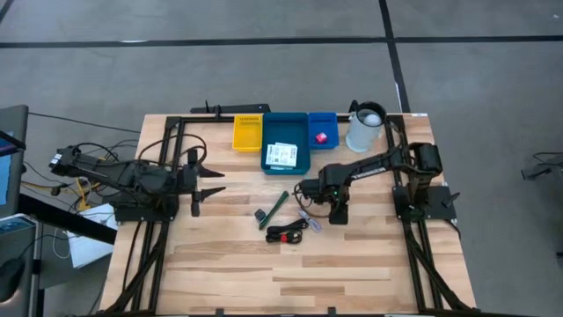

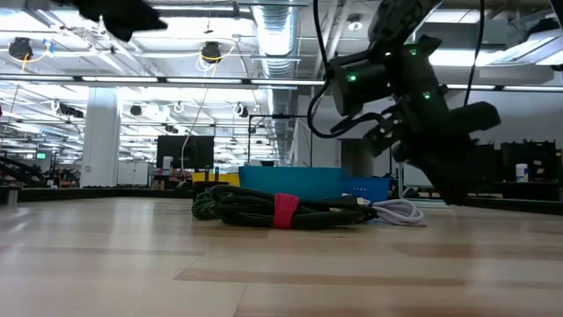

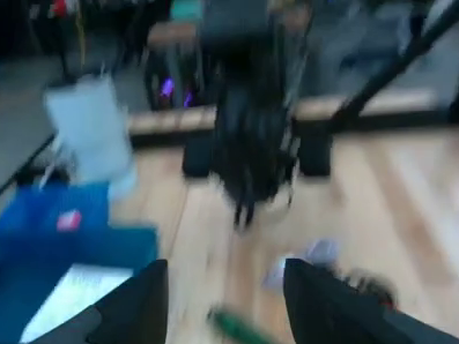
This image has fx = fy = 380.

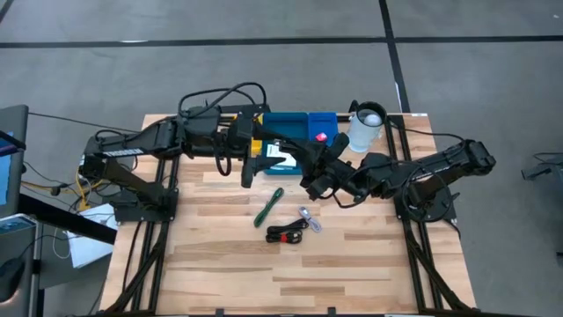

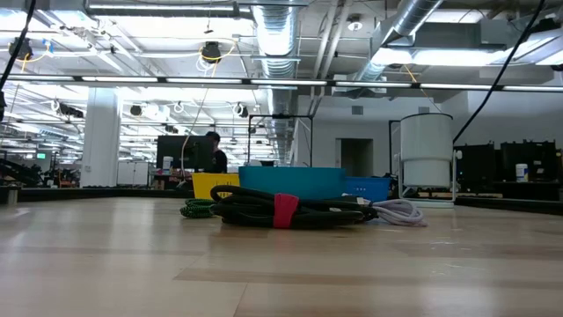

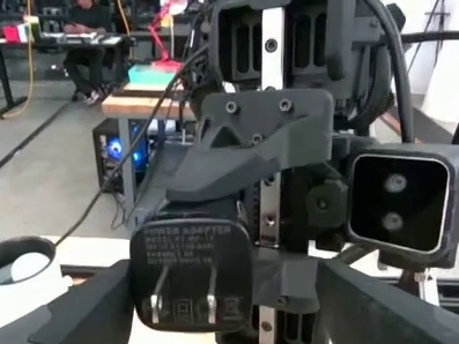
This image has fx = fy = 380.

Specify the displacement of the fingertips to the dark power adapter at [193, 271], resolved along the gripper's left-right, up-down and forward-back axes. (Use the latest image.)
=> Left 0.4 inches, then up 0.3 inches, then back 0.4 inches.
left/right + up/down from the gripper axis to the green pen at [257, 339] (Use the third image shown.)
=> Right 2.0 inches, then down 7.4 inches.
